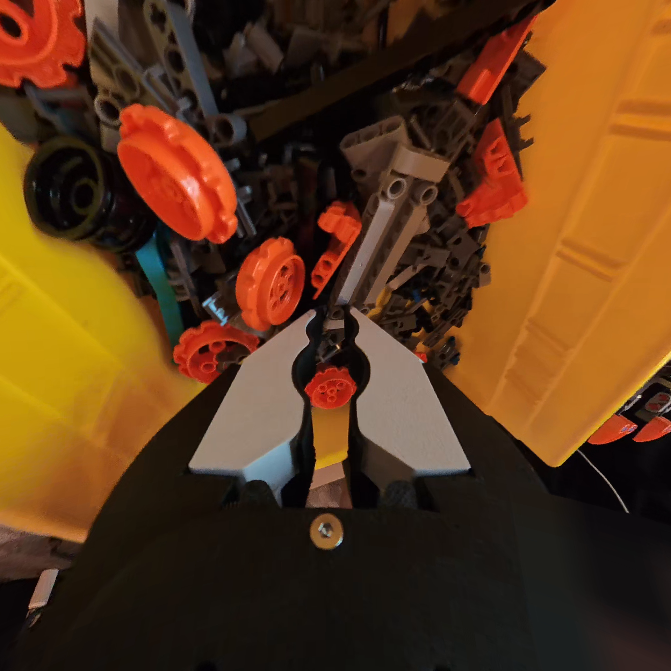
**Tell me if the point at 79,347 is nearer to the camera than 6.6 centimetres. Yes or no?**
no

**Depth ordering question: the point at 360,457 in front of the point at 143,218 relative to the camera? Yes or no?**
yes

**So how far away from us is the point at 530,315 in this picture (cm)? Answer in a sentence.**
I'd estimate 15.4 centimetres.

**what is distance of the point at 371,151 to the camera
(in cm) Tell me briefly.**
Roughly 10.1 centimetres.

**At what distance from the camera does the point at 16,330 appear (cm)? Answer in a sentence.**
The point at 16,330 sits about 7.8 centimetres away.

**please estimate depth for the point at 60,211
(in cm) Answer in a sentence.**
It's 9.0 centimetres away.

